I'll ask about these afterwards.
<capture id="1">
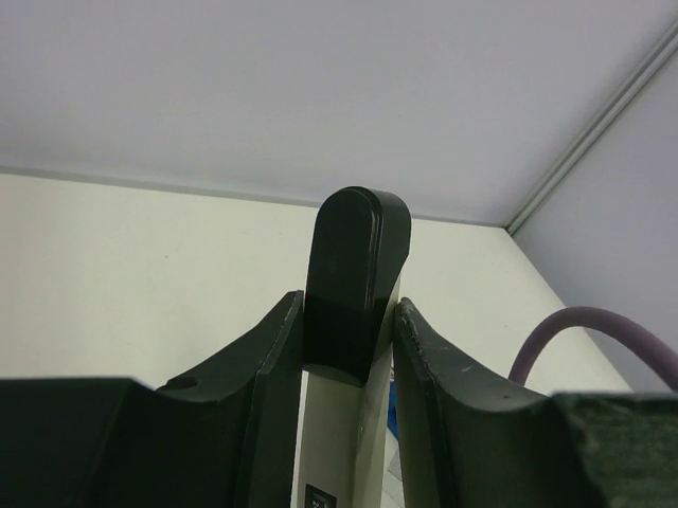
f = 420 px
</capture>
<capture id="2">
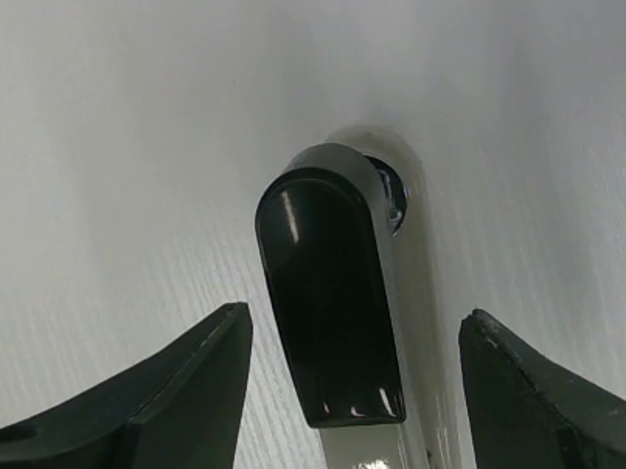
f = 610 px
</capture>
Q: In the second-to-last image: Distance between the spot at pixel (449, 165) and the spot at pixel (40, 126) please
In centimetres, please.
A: 61.4 centimetres
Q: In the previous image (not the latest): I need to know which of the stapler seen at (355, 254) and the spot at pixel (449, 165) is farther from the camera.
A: the spot at pixel (449, 165)
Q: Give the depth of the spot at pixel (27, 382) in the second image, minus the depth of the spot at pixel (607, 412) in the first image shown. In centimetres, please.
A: 20.5 centimetres
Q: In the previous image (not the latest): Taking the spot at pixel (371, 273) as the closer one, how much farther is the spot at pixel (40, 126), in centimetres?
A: 35.7 centimetres
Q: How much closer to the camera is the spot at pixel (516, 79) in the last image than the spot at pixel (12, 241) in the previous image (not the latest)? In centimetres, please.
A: 24.7 centimetres
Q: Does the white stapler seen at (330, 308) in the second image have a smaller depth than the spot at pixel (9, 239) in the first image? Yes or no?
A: yes
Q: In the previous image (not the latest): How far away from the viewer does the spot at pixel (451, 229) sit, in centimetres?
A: 81.0 centimetres
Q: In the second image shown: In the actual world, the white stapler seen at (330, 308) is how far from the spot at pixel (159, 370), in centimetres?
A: 3.8 centimetres
